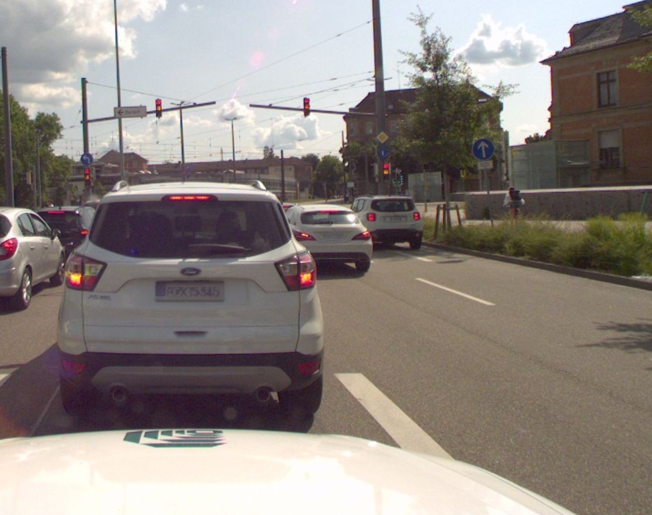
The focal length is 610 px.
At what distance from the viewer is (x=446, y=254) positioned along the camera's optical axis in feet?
58.7

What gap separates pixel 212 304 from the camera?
3.63m

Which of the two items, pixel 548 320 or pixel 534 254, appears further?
pixel 534 254

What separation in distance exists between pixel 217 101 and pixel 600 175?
1197 inches

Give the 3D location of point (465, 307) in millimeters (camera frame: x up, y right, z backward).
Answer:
(-651, 1758, -9344)

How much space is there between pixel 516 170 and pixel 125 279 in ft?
138

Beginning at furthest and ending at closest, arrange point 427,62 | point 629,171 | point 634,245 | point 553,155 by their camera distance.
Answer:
point 629,171
point 553,155
point 427,62
point 634,245

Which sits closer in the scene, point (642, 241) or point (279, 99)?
point (642, 241)

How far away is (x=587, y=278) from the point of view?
12786mm

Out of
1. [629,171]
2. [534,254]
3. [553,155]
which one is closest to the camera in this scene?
[534,254]

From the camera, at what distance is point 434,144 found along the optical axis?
815 inches

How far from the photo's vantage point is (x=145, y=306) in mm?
3554

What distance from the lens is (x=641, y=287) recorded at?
38.3 feet

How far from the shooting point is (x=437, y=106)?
2082 cm

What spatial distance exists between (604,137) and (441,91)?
3123 cm

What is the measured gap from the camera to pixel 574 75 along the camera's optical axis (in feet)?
162

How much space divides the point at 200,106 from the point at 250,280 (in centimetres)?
2498

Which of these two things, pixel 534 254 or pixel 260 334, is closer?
pixel 260 334

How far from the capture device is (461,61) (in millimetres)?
20206

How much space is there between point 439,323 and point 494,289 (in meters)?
3.23

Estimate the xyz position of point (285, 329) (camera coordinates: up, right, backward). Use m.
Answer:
(-0.43, -0.28, -3.80)

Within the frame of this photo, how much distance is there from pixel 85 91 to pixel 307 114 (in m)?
10.3

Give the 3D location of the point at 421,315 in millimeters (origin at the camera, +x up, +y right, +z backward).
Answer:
(-723, 1092, -8570)
